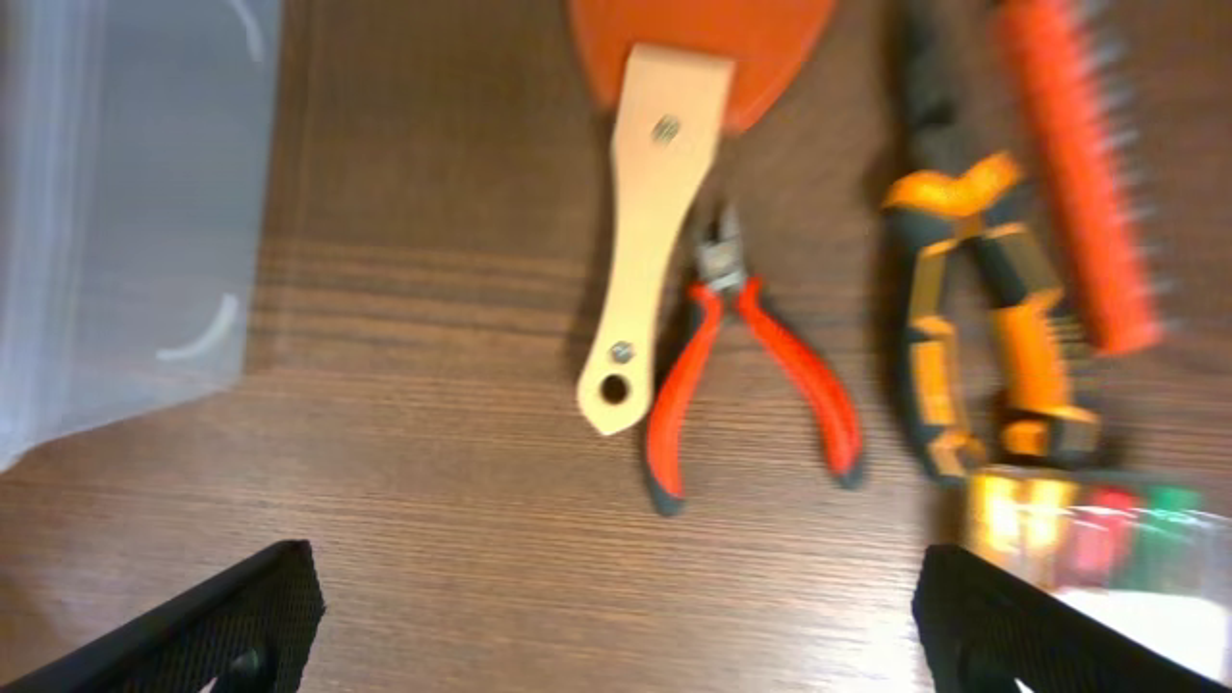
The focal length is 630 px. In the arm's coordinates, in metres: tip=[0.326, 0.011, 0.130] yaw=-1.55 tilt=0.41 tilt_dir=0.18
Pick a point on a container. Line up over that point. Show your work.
Container: at (139, 85)
Spot straight below the gripper: (636, 428)
Offset right in the picture ≈ -0.137 m
Offset up in the picture ≈ 0.104 m
Picture right, in the arm's axes = (cos(yaw), sin(yaw)) = (cos(-1.55), sin(-1.55)) = (0.021, -1.000)
Picture up, in the arm's axes = (-sin(yaw), cos(yaw)) = (1.000, 0.021)
Move = offset right * picture right + offset up * picture up = -0.137 * (0.021, -1.000) + 0.104 * (1.000, 0.021) = (0.101, 0.139) m
New position = tip + move = (0.326, 0.011) + (0.101, 0.139) = (0.427, 0.150) m
Distance to move = sqrt(0.101^2 + 0.139^2) = 0.172 m
Lined up to begin with (within 0.02 m)? 0.172 >= 0.02, so no
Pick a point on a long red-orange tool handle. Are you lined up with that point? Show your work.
Long red-orange tool handle: at (1042, 31)
Spot straight below the gripper: (636, 428)
Offset right in the picture ≈ 0.128 m
Offset up in the picture ≈ 0.132 m
Picture right, in the arm's axes = (cos(yaw), sin(yaw)) = (cos(-1.55), sin(-1.55)) = (0.021, -1.000)
Picture up, in the arm's axes = (-sin(yaw), cos(yaw)) = (1.000, 0.021)
Move = offset right * picture right + offset up * picture up = 0.128 * (0.021, -1.000) + 0.132 * (1.000, 0.021) = (0.135, -0.125) m
New position = tip + move = (0.326, 0.011) + (0.135, -0.125) = (0.461, -0.114) m
Distance to move = sqrt(0.135^2 + (-0.125)^2) = 0.184 m
Lined up (within 0.02 m)? 0.184 >= 0.02, so no
